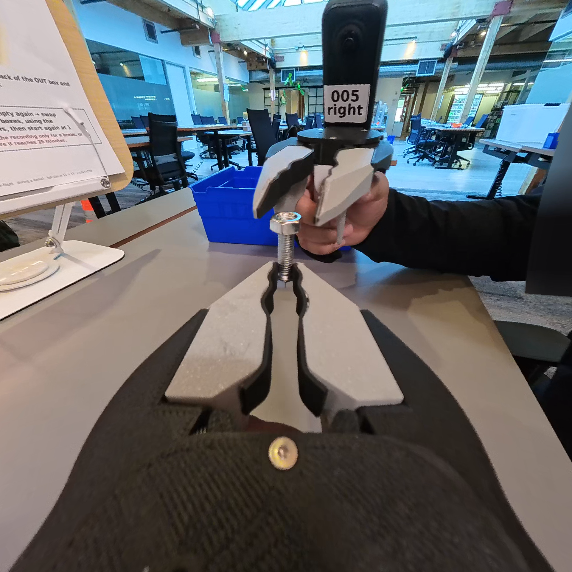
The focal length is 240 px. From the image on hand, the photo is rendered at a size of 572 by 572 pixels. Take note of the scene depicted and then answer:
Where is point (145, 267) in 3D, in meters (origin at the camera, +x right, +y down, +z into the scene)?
(-0.222, -0.030, 0.379)

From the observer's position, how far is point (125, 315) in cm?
28.5

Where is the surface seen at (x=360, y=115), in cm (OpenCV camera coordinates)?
(6.7, -15.3, 21.6)

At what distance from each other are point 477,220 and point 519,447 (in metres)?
0.243

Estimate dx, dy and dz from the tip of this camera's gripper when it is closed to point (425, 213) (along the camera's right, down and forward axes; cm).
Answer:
(16.8, -7.3, 13.5)

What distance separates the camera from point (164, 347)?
0.078 meters

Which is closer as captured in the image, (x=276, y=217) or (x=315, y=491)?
(x=315, y=491)

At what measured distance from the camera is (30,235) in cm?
240.8

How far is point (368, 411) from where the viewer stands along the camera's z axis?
0.201ft

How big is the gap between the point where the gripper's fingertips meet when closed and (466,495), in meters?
0.125

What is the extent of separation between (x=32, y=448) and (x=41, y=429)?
1.4 cm

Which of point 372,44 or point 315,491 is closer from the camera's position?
point 315,491

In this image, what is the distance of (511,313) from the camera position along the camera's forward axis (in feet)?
4.688

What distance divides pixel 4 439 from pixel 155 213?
53.1 cm

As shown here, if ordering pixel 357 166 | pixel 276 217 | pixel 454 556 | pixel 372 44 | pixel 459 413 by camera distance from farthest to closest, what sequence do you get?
pixel 372 44 → pixel 357 166 → pixel 276 217 → pixel 459 413 → pixel 454 556

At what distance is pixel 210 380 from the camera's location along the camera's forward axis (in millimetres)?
68

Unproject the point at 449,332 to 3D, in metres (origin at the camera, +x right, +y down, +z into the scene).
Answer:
(0.178, 0.051, 0.261)

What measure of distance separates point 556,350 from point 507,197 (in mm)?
324

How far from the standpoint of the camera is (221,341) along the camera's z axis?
0.265 ft

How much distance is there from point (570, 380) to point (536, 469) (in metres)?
0.190

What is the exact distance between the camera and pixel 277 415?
0.188 m

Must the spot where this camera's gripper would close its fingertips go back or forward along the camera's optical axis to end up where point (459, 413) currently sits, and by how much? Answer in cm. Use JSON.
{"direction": "back", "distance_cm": 9.2}

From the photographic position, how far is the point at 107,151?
1.115 ft

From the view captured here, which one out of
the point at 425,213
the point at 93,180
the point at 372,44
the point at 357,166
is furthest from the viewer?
the point at 93,180

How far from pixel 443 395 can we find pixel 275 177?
13.6cm

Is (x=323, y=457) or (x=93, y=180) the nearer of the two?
(x=323, y=457)

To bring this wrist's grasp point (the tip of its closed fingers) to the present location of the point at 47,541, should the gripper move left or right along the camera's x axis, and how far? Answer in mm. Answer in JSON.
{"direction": "left", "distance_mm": 41}
